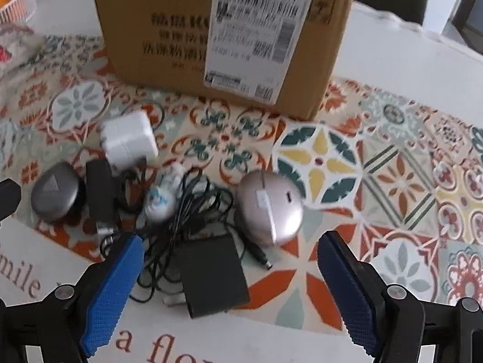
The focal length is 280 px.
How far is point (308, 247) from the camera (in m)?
0.210
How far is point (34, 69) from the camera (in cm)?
34.5
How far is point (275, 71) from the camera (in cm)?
23.5
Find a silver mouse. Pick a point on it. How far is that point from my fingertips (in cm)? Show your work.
Where the fingertips would meet: at (232, 238), depth ~ 12.9 cm
Silver mouse: at (269, 207), depth ~ 19.7 cm
Forward = object depth - fingertip depth = 19.7 - 12.9 = 6.8 cm
Right of the fingertips ~ 2.7 cm
Down from the fingertips ~ -0.3 cm
Straight-line distance = sqrt(forward**2 + right**2 + down**2) = sqrt(6.8**2 + 2.7**2 + (-0.3)**2) = 7.3 cm
